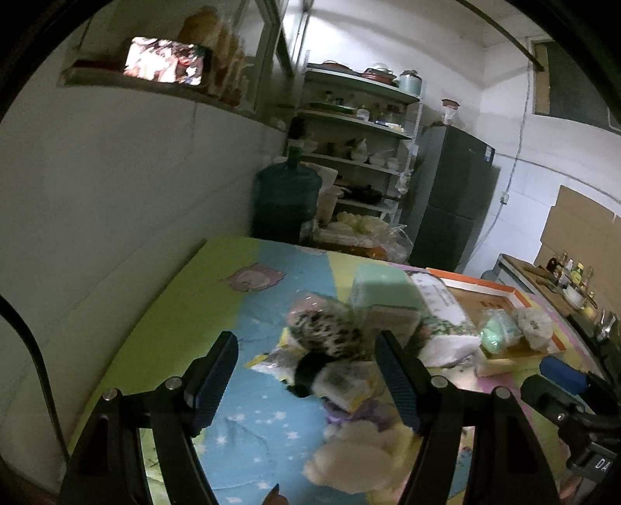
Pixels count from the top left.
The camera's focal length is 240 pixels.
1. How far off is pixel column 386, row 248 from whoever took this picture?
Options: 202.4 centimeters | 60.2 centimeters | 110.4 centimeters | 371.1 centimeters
110.4 centimeters
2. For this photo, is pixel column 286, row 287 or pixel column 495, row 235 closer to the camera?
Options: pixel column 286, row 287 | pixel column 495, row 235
pixel column 286, row 287
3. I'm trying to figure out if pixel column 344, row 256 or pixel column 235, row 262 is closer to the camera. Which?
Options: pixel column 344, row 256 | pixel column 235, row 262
pixel column 235, row 262
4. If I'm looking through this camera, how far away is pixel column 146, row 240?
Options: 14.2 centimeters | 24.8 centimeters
24.8 centimeters
